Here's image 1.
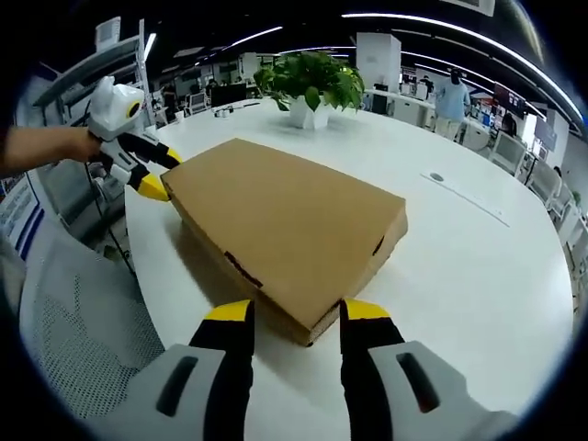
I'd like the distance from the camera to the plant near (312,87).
46.1 cm
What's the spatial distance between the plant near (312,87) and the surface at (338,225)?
49.1 cm
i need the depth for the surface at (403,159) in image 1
45.2 cm
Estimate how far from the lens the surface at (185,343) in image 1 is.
15.2 cm
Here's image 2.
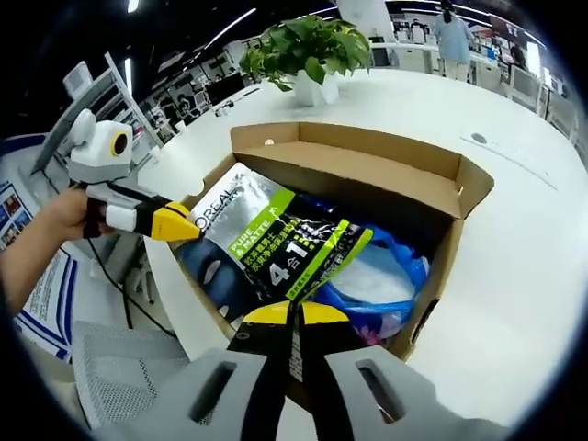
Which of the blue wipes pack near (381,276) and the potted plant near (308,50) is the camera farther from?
the potted plant
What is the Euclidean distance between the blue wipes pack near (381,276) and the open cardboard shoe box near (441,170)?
18.6 cm
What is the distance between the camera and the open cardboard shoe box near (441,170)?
20.5 cm
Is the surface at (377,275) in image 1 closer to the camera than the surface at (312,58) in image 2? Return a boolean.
true
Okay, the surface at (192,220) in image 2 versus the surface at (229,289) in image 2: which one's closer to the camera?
the surface at (229,289) in image 2
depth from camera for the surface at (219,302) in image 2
13.6 cm
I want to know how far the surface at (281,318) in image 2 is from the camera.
8.6 cm
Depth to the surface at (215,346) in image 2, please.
18.5 cm
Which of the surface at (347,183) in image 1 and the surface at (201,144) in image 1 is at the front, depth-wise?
the surface at (347,183) in image 1
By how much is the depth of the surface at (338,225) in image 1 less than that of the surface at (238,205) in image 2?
2.7 cm
